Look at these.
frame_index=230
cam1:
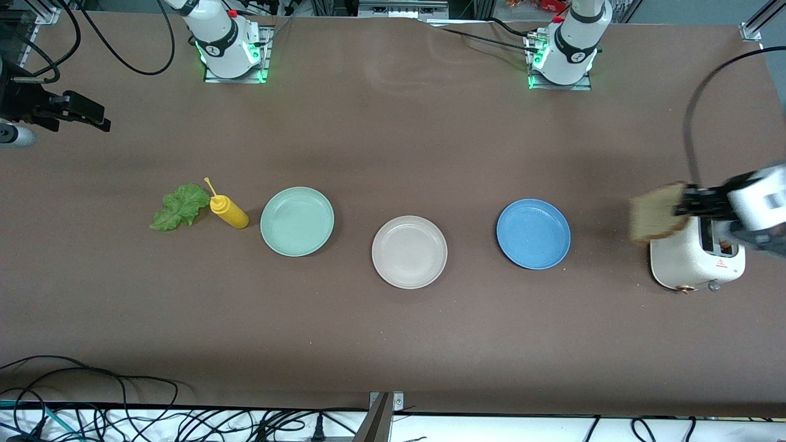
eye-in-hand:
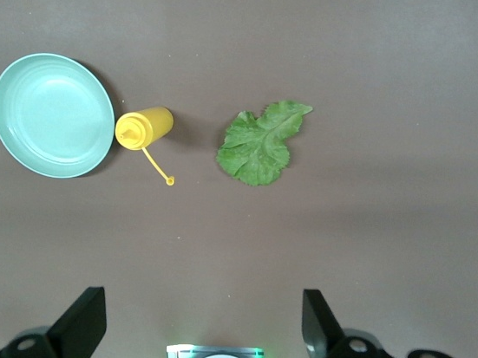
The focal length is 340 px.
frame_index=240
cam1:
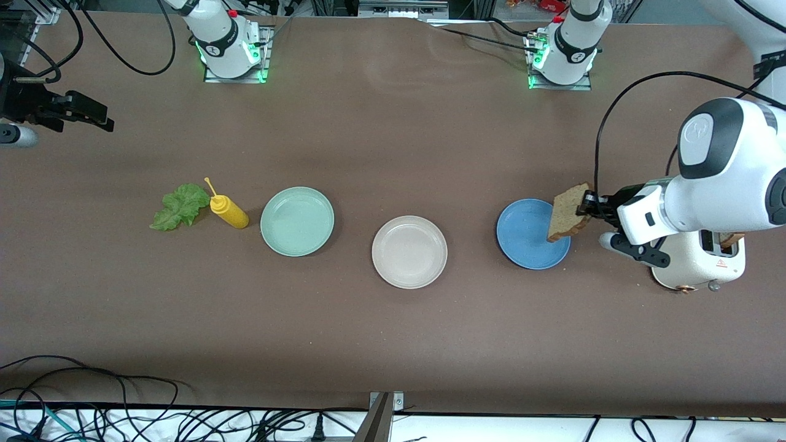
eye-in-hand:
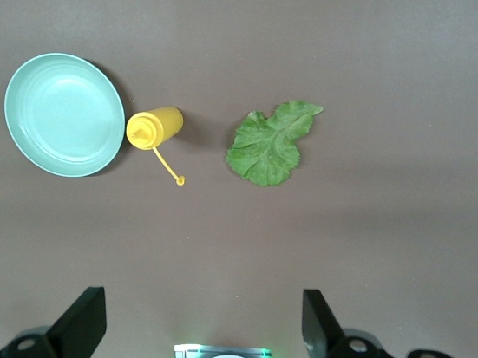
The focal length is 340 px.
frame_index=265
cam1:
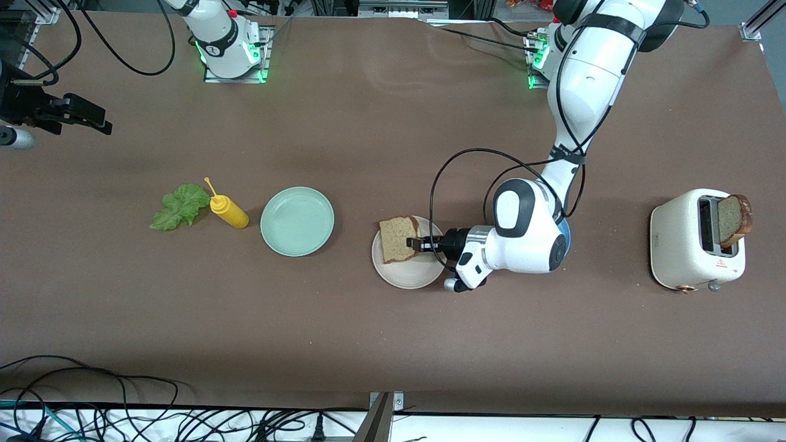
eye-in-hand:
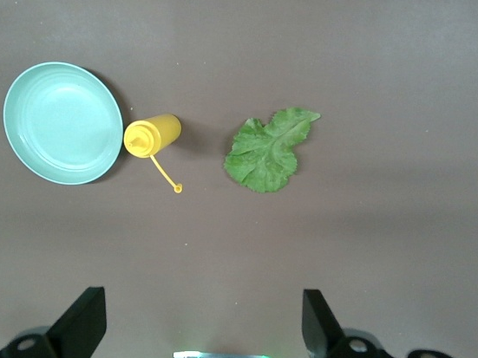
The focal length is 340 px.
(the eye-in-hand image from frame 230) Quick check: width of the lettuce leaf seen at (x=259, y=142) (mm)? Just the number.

102

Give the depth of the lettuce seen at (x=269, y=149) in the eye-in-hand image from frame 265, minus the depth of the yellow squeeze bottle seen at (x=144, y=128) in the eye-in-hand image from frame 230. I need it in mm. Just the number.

137

